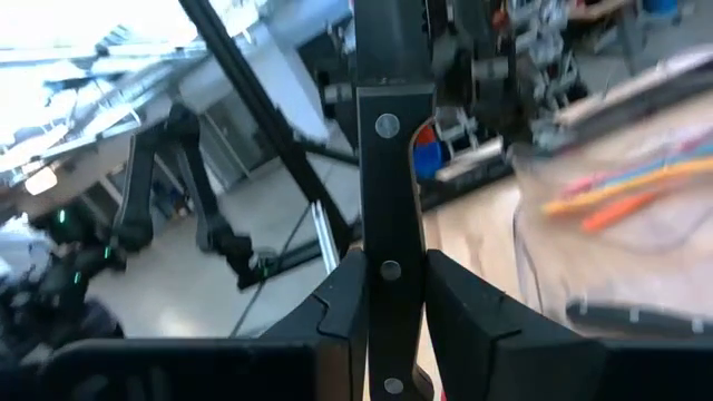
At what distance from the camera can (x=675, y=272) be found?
1.058 ft

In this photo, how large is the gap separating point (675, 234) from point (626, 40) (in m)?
2.566

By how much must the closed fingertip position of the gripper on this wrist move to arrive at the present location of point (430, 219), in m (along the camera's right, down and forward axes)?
(0.117, 0.013, 0.521)

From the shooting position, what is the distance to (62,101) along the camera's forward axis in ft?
13.568

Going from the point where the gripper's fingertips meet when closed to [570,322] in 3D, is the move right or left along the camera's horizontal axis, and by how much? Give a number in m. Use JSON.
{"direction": "right", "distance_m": 0.180}

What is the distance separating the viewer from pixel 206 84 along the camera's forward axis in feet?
15.781

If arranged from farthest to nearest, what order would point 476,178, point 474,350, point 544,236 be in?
point 476,178
point 544,236
point 474,350

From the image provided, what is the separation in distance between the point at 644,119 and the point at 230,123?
202.22 inches

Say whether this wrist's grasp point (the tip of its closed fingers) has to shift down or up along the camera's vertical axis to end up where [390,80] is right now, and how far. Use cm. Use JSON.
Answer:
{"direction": "up", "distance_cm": 4.8}

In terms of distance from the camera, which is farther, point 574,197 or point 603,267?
point 574,197

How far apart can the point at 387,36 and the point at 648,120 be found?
0.631m

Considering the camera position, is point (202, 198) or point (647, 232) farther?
point (202, 198)

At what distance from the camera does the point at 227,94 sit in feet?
16.031

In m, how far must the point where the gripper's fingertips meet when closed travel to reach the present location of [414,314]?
0.018

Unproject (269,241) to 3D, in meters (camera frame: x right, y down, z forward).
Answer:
(-0.870, 0.383, 3.511)

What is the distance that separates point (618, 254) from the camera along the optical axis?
0.370 meters

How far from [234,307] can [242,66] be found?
8.441ft

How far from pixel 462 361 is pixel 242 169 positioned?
5459 mm

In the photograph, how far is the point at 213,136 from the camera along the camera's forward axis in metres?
5.059

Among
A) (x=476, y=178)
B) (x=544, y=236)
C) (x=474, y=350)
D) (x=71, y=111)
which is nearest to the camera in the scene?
(x=474, y=350)

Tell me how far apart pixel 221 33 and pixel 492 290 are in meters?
0.625

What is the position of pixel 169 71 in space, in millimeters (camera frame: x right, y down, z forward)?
(-2386, -1651, 4515)

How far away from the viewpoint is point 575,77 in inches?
78.58

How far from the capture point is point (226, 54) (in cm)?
57.8

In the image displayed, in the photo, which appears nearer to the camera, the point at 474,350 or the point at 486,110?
the point at 474,350

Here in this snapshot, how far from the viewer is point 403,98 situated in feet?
0.283

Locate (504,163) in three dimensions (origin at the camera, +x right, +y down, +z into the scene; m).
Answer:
(0.256, -0.068, 0.628)
